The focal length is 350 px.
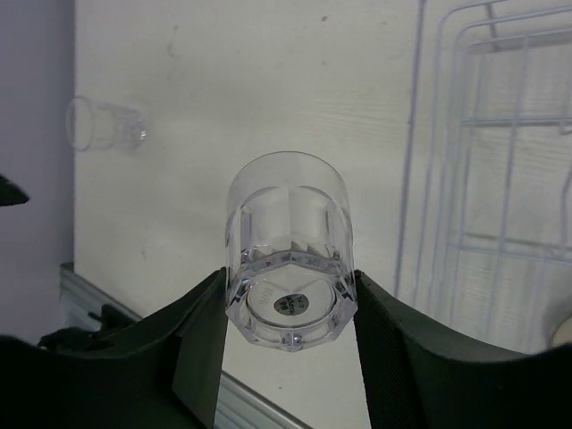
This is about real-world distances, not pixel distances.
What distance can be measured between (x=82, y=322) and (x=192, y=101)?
1.907 ft

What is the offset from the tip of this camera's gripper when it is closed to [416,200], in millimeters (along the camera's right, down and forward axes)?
(123, -37, 199)

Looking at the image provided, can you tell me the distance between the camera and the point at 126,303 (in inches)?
26.68

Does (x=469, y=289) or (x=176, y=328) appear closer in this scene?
(x=176, y=328)

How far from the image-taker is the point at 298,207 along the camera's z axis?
129 mm

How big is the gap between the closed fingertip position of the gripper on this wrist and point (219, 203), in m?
0.373

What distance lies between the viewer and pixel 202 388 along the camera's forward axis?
102 mm

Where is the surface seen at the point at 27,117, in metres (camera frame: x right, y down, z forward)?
(-0.528, -0.204, 0.689)

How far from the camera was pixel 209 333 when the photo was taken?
0.109 meters

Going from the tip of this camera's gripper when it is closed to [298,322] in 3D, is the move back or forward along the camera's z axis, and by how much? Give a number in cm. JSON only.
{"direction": "back", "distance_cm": 2.3}

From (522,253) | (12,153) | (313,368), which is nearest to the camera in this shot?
(522,253)

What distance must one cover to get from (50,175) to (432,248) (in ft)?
2.577

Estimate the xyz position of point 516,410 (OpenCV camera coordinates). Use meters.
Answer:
(0.027, 0.023, 0.042)

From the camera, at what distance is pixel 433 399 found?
0.193ft

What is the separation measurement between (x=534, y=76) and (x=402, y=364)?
0.309 meters

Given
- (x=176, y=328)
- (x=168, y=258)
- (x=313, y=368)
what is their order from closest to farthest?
(x=176, y=328)
(x=313, y=368)
(x=168, y=258)

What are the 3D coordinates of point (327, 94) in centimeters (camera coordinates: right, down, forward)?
(3.8, -14.0, 39.0)

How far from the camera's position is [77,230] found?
2.499 feet

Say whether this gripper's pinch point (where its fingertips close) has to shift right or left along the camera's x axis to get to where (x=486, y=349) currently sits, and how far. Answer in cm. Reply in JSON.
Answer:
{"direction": "right", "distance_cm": 3.9}

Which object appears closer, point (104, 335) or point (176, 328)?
point (176, 328)

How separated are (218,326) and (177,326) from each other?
39mm

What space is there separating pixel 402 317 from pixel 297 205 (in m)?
0.057

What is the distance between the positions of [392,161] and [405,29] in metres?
0.127

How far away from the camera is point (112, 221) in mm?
677

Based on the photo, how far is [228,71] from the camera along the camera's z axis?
469 millimetres

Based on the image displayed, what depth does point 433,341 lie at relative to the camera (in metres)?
0.070

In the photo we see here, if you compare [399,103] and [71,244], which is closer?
[399,103]
